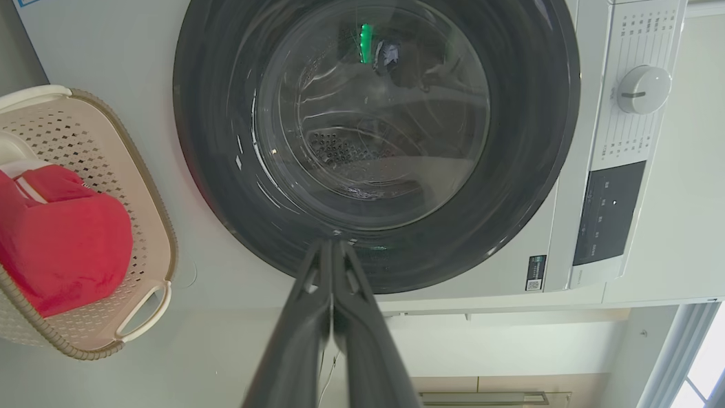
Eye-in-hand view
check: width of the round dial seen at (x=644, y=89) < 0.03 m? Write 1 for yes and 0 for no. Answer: 0
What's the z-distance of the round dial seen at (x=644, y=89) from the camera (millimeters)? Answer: 399 mm
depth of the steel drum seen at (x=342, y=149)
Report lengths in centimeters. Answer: 48 cm
